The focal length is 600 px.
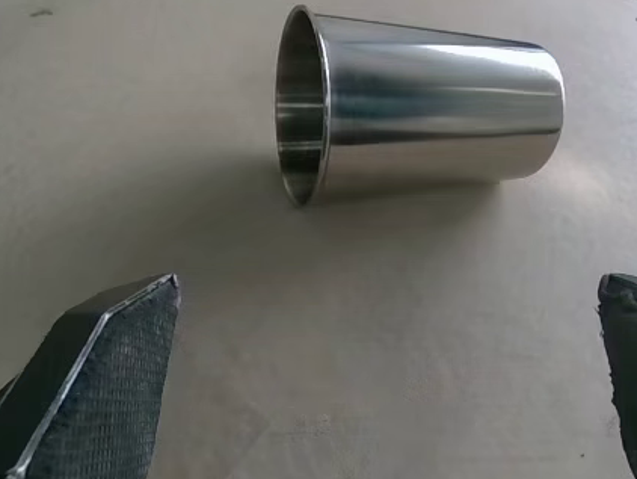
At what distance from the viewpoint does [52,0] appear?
24.9 cm

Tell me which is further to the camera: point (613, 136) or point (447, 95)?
point (613, 136)

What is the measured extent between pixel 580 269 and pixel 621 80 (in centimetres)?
11.5

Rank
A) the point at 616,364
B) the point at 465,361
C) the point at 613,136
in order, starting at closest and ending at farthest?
the point at 616,364 < the point at 465,361 < the point at 613,136

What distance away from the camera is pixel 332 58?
0.505 ft

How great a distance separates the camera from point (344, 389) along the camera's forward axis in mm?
137

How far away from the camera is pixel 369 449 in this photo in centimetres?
12.8

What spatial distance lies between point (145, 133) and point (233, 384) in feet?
0.321

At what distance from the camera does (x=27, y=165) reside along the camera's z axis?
18.4 cm

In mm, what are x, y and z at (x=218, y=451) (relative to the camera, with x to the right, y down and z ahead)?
(-21, 44, 126)

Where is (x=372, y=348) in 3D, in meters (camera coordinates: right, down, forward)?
(0.013, 0.026, 0.145)

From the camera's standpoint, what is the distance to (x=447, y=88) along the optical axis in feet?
0.540

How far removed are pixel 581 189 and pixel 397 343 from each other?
92 mm

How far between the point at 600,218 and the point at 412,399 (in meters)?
0.094

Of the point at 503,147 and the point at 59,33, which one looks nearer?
the point at 503,147

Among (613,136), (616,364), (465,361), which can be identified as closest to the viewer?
(616,364)

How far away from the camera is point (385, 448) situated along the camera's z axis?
0.420ft

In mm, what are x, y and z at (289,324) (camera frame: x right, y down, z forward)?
(-7, 21, 148)

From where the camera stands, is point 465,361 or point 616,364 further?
point 465,361

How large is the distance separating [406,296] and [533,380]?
3.7cm

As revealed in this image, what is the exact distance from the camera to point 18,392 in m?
0.065

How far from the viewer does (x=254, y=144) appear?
0.193 metres

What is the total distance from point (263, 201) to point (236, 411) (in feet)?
0.218
